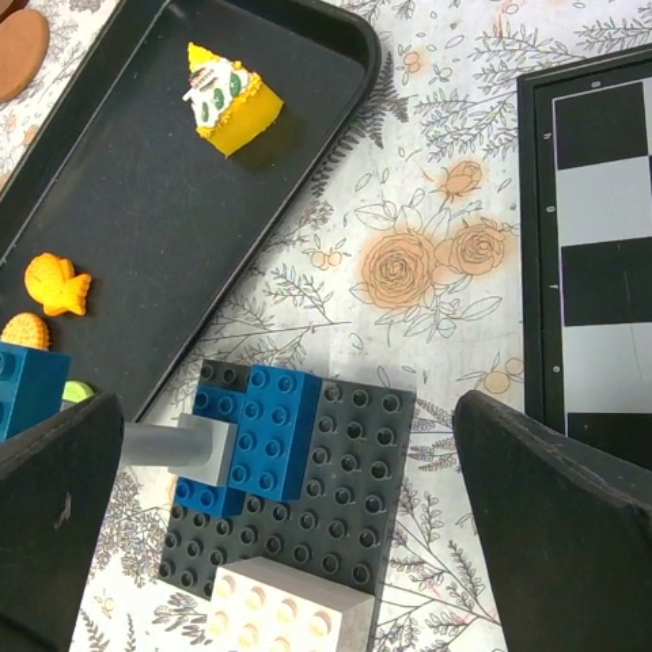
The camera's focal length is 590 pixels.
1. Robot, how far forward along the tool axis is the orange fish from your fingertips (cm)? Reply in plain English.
Looks like 20.5 cm.
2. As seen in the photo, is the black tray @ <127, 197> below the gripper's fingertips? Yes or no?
No.
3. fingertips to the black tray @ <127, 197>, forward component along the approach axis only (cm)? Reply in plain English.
26.1 cm more.
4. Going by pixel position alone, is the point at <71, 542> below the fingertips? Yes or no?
Yes.
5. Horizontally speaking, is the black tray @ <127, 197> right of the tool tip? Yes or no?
no
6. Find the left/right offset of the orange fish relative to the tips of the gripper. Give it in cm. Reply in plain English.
16.3 cm left to line up with the orange fish.
